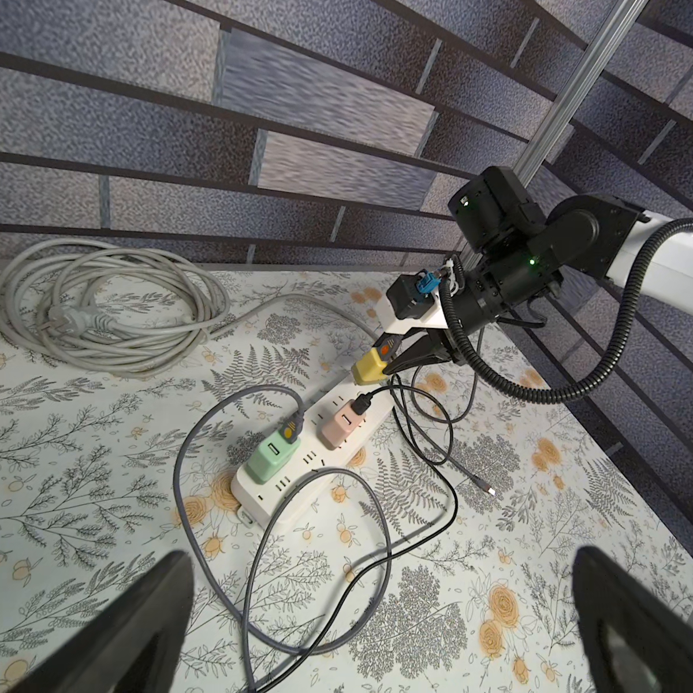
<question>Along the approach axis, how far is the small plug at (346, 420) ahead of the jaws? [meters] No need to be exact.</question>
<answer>0.28 meters.</answer>
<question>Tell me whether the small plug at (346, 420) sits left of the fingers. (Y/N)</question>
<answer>Y.</answer>
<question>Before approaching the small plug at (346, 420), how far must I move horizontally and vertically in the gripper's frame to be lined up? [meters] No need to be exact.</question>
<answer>Left 0.03 meters / down 0.17 meters.</answer>
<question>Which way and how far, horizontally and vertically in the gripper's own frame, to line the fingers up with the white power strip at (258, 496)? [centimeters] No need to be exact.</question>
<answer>Left 12 centimeters / down 21 centimeters.</answer>
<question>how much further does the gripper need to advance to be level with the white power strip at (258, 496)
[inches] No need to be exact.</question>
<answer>8 inches.</answer>
